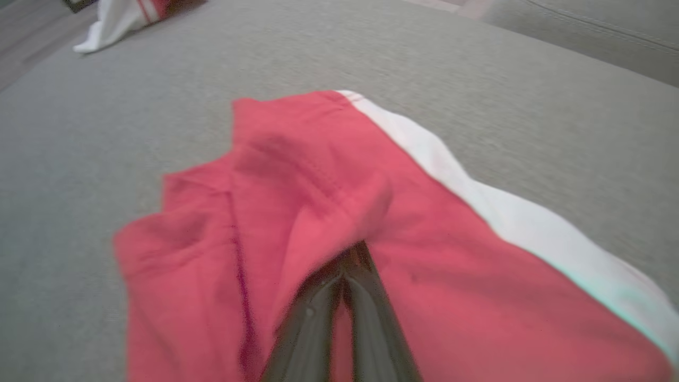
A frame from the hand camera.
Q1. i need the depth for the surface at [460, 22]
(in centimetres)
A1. 21.7 centimetres.

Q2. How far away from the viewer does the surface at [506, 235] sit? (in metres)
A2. 0.115 metres.

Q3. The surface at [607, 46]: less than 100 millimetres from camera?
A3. No.

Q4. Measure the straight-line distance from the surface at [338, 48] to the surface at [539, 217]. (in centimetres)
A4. 19.0 centimetres.

